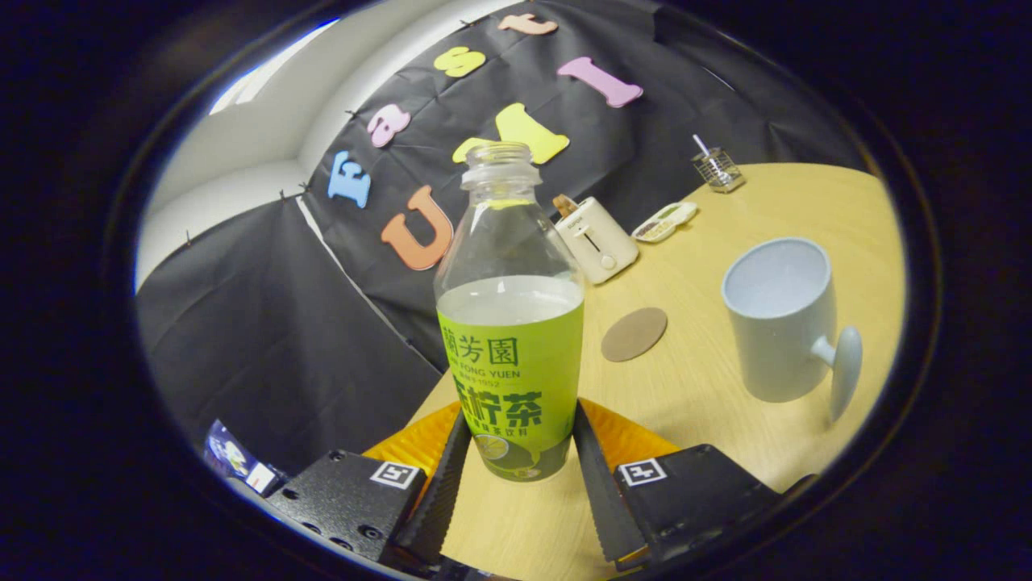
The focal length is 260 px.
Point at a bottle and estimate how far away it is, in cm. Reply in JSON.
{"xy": [510, 279], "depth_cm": 8.9}
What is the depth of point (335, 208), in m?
0.889
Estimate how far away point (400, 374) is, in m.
0.886
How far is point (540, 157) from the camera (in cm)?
68.9
